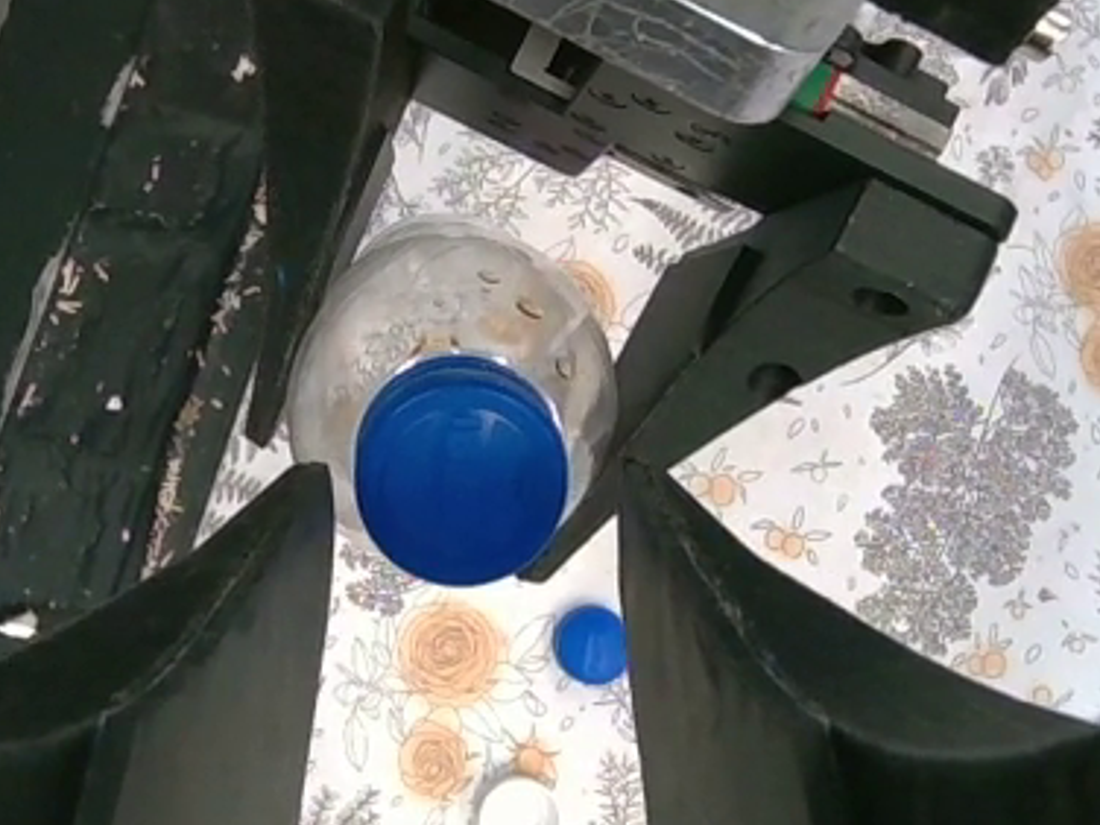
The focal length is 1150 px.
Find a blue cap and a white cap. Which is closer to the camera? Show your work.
Blue cap: at (463, 460), depth ≈ 15.6 cm
White cap: at (522, 808), depth ≈ 44.4 cm
Depths: 15.6 < 44.4
Closer: blue cap
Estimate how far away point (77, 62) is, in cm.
47.9
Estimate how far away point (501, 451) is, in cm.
15.6
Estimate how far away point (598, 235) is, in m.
0.485
